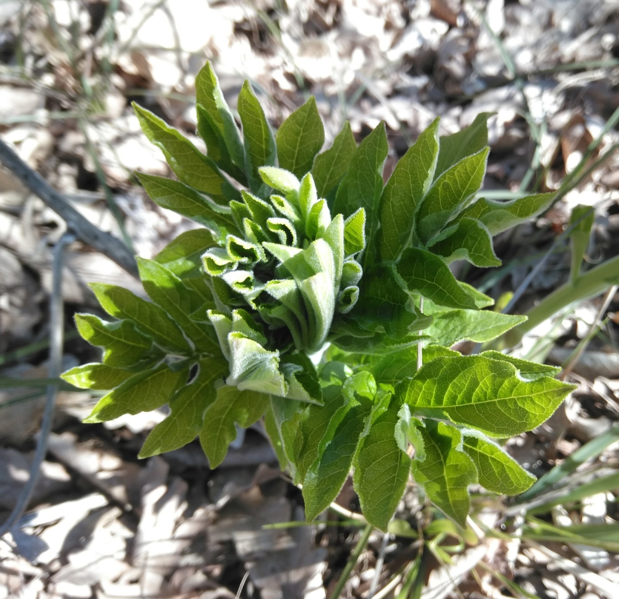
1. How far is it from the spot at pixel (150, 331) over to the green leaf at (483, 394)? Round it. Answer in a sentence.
A string stretched from the spot at pixel (150, 331) to the green leaf at (483, 394) would measure 12 cm.
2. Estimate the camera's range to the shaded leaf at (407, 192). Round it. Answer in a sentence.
The distance from the camera to the shaded leaf at (407, 192) comes out to 22 cm.
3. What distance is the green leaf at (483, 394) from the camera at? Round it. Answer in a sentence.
The green leaf at (483, 394) is at a depth of 20 cm.
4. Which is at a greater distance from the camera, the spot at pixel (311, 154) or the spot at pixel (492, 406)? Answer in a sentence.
Of the spot at pixel (311, 154) and the spot at pixel (492, 406), the more remote from the camera is the spot at pixel (311, 154).
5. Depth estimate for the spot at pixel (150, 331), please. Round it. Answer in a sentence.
Looking through the camera, the spot at pixel (150, 331) is about 24 cm away.
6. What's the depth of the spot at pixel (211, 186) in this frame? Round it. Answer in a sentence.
The picture puts the spot at pixel (211, 186) at a depth of 25 cm.
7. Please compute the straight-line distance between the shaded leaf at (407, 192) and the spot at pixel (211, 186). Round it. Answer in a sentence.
The actual distance between the shaded leaf at (407, 192) and the spot at pixel (211, 186) is close to 8 cm.
